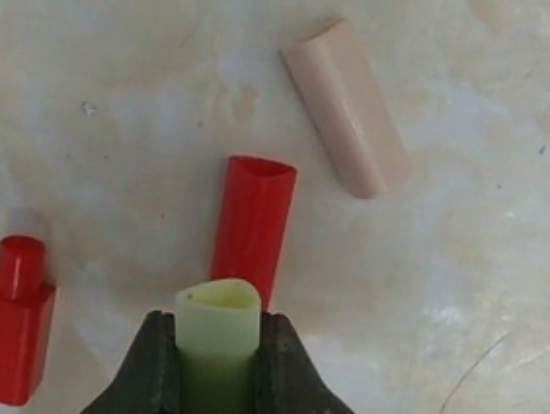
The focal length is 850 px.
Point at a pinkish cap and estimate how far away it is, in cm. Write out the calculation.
Position in the image: (346, 108)
Edges: (314, 33), (383, 192)
Size in the image = √((383 - 314)² + (192 - 33)²) = 173 px
Real size ≈ 3.0 cm
Distance = focal length × real size / size in the image = 850 × 3.0 / 173 = 14.7 cm
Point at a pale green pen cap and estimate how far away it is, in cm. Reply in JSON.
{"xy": [219, 381], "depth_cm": 13.1}
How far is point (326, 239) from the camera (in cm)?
16.3
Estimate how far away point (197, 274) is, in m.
0.169
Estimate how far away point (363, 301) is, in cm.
16.7
